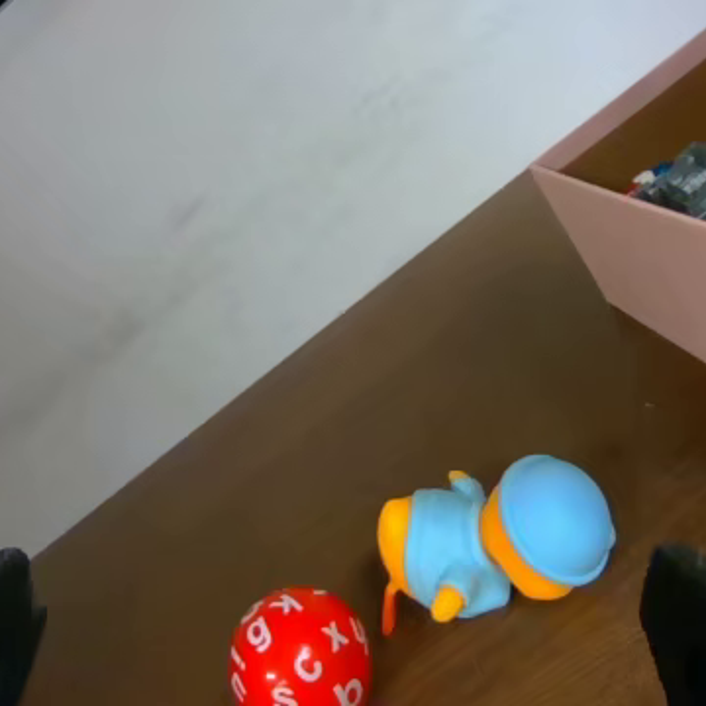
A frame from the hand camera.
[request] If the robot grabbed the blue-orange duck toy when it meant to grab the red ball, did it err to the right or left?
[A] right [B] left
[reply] [A] right
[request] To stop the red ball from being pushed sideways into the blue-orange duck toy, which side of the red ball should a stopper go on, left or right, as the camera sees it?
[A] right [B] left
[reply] [A] right
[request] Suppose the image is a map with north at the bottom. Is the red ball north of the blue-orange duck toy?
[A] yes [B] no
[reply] [A] yes
